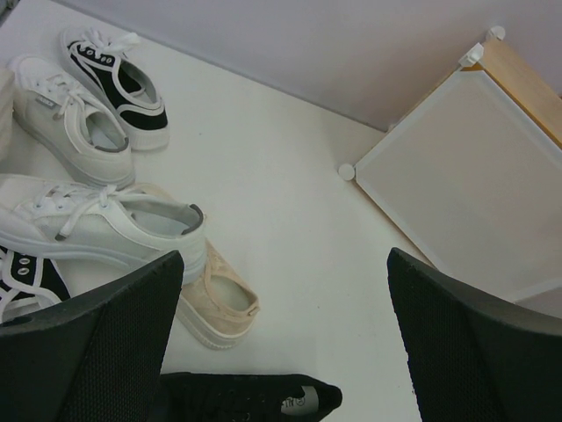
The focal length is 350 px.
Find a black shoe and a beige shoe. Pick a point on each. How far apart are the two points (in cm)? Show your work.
Black shoe: pixel (204, 397), depth: about 36.3 cm
Beige shoe: pixel (217, 309), depth: about 39.8 cm
Difference in the image plane: about 8.5 cm
Depth difference = 39.8 - 36.3 = 3.5 cm
Straight-line distance = sqrt(difference in the image plane^2 + depth difference^2) = sqrt(8.5^2 + 3.5^2) = 9.2 cm
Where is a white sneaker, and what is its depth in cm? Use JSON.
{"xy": [55, 109], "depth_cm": 43.6}
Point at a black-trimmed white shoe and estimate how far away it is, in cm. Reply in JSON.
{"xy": [94, 57], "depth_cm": 49.8}
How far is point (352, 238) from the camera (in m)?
0.660
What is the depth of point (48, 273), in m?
0.343
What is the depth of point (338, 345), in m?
0.529
